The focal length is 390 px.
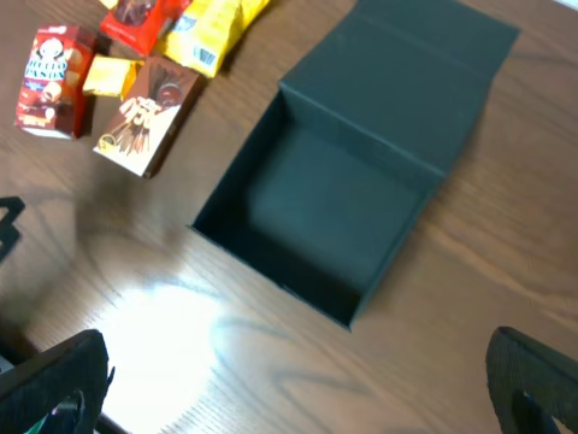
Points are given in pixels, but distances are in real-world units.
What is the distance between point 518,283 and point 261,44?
1.427 ft

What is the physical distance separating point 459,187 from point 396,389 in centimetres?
24.6

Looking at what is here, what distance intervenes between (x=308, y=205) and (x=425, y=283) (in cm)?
16.5

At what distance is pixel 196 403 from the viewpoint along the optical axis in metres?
0.463

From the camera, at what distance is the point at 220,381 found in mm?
463

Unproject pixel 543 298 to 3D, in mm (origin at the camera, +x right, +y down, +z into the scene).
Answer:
(287, 92, 436)

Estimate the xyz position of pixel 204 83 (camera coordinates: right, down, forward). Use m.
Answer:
(-0.113, -0.177, 0.520)

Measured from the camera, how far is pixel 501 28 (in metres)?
0.487

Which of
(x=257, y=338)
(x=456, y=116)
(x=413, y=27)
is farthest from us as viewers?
(x=413, y=27)

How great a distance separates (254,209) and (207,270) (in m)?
0.095

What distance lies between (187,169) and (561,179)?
45.5 centimetres

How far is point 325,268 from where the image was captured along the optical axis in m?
0.467

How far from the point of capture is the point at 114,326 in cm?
48.8

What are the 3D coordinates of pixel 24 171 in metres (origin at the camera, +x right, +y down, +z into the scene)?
(-0.361, -0.062, 0.532)

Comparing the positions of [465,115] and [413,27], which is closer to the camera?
[465,115]

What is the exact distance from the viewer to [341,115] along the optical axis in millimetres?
408

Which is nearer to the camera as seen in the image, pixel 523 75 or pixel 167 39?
pixel 523 75

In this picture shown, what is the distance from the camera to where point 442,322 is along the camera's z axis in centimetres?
44.5

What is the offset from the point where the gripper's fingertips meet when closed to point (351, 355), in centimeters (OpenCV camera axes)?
(7.1, 12.5, 35.6)

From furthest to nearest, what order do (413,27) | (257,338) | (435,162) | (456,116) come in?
(413,27)
(257,338)
(456,116)
(435,162)

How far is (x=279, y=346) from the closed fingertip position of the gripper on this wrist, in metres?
0.385

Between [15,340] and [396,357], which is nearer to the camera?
[396,357]

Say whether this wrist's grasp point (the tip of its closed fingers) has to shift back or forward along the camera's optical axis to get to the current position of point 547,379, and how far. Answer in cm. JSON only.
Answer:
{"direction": "back", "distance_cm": 2.2}

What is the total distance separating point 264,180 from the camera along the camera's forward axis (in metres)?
0.491

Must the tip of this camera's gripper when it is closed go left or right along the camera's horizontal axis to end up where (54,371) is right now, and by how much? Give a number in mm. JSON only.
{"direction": "left", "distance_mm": 46}

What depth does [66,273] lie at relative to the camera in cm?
50.5

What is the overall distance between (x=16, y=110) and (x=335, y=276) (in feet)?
1.635
